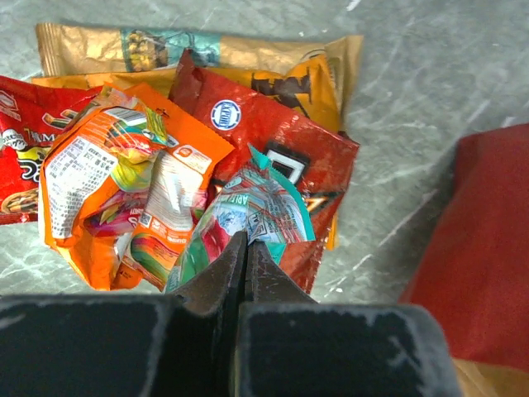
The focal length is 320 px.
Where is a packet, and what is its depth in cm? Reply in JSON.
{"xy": [96, 169], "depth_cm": 19.2}
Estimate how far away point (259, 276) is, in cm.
9.2
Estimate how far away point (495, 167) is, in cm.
29.7
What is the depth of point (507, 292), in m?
0.228
